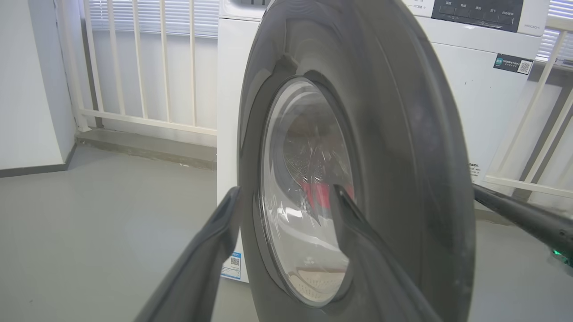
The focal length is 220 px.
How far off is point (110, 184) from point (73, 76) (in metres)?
0.671

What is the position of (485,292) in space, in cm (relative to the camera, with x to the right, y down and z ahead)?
(69.6, 47.7, 72.2)

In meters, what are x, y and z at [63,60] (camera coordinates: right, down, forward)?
(-1.236, -0.533, 1.139)

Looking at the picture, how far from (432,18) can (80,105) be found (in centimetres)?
177.0

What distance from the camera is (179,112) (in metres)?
1.280

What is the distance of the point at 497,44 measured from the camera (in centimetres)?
36.5

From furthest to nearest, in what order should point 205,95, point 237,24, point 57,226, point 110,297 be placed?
point 205,95, point 57,226, point 110,297, point 237,24

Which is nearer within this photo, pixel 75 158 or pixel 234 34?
pixel 234 34

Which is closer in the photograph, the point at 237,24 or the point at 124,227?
the point at 237,24

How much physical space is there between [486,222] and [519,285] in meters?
0.468

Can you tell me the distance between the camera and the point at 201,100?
1.232 metres

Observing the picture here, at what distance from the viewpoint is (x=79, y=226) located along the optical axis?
32.55 inches

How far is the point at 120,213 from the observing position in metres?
0.923

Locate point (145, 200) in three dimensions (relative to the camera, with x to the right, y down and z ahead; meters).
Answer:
(-0.674, 0.212, 1.037)

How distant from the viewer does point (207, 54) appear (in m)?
1.113

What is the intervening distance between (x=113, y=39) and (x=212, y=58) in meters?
0.559

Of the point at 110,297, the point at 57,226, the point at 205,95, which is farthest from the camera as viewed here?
the point at 205,95

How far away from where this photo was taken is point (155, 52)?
1.143 metres

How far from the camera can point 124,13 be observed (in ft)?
3.514

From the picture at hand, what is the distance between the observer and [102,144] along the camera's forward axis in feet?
4.623

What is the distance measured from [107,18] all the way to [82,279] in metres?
1.236

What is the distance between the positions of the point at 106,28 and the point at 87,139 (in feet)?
2.369

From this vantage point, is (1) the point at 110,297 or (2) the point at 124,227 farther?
(2) the point at 124,227
